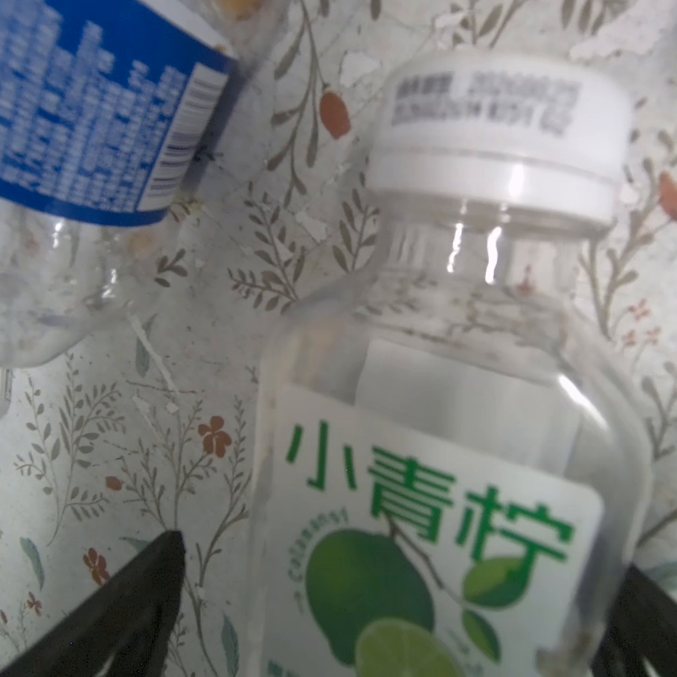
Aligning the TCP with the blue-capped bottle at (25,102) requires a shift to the left.
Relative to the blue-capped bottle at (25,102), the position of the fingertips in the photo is lower.
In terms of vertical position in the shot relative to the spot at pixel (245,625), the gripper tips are further up.
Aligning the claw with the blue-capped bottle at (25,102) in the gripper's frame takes 58 mm left and 90 mm up.
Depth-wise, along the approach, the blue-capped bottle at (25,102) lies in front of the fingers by 12 mm.
